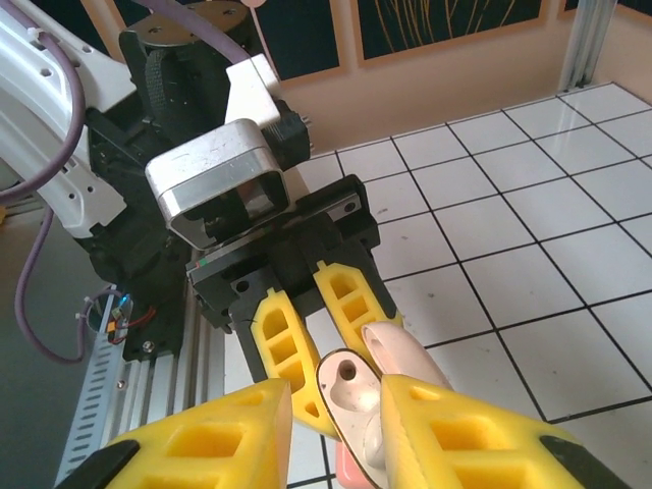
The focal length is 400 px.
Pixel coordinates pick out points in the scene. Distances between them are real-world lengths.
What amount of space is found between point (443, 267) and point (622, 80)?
0.511 metres

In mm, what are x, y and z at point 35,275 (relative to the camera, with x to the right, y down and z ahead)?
(-454, 42, 622)

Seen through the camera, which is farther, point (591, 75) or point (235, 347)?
point (591, 75)

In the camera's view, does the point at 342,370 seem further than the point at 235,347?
No

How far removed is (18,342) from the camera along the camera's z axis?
0.536 metres

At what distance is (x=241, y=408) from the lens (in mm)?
75

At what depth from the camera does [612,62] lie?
2.270ft

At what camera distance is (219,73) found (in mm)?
194

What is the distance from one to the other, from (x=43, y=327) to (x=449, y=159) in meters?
0.641

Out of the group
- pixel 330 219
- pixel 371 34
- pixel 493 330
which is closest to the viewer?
pixel 330 219

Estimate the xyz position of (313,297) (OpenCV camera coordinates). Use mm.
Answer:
(-6, 23, 187)

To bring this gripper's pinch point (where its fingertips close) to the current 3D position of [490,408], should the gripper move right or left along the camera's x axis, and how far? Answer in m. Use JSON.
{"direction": "right", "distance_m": 0.027}

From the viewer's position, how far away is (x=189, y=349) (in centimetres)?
48.0

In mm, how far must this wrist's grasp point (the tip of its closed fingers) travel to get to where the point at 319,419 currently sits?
70

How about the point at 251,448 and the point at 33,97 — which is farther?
the point at 33,97

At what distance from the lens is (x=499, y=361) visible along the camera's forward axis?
40.1 centimetres

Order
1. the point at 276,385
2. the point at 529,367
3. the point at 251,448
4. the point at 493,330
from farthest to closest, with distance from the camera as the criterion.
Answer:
the point at 493,330 → the point at 529,367 → the point at 276,385 → the point at 251,448

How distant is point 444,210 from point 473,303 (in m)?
0.158

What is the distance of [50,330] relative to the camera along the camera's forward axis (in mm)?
539

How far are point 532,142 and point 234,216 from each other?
61.9 cm

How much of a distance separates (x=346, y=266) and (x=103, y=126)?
8.33 inches

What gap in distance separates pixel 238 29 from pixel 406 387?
7.06 inches

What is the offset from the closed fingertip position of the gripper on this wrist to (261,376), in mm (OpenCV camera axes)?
(-28, 17, 70)

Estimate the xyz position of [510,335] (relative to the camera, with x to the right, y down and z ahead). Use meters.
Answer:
(0.193, 0.091, 0.417)

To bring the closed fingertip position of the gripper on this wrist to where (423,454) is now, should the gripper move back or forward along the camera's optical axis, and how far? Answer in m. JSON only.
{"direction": "back", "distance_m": 0.035}

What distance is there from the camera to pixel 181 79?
0.192 metres

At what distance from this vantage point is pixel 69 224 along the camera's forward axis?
406mm
